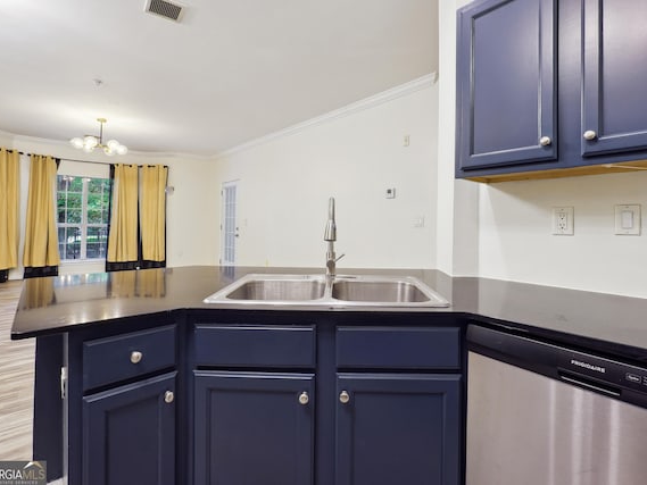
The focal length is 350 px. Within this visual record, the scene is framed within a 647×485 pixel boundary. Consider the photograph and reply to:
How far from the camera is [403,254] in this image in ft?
12.2

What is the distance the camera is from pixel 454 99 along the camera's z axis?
1745mm

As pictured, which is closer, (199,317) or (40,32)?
(199,317)

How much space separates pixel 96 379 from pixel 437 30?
2995mm

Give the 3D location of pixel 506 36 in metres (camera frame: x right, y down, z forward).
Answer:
(0.70, -0.79, 1.32)

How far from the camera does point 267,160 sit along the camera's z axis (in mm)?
5754

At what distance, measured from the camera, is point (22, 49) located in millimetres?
3097

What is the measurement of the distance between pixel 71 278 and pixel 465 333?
5.77 feet

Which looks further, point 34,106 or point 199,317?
point 34,106

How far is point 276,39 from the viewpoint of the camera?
2.82m

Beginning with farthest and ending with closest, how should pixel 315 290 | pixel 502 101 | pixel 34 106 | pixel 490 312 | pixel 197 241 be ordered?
1. pixel 197 241
2. pixel 34 106
3. pixel 315 290
4. pixel 502 101
5. pixel 490 312

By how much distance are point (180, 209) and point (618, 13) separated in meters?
7.38

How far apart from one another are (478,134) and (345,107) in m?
3.13

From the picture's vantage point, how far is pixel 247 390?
3.70 feet

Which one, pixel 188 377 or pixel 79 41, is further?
pixel 79 41

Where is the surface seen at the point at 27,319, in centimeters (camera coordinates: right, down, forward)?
(-79, 21, 97)

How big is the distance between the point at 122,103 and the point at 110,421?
438 cm

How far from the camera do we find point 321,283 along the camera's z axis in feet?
5.68

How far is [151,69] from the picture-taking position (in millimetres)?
3398

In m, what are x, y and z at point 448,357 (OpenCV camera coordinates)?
(0.39, 0.36, 1.08)

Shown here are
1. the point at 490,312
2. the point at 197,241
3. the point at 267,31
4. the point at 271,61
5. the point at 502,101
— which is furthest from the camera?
the point at 197,241

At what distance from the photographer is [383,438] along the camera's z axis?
3.61 feet

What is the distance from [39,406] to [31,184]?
6698 millimetres
